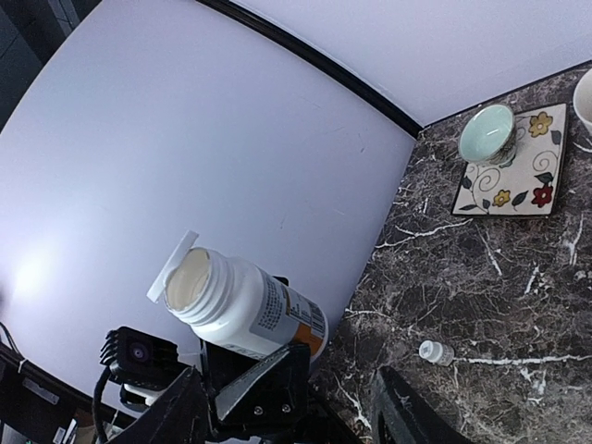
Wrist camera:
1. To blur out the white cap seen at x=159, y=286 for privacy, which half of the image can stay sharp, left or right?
Right.
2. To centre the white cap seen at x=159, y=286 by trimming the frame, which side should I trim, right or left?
Right.
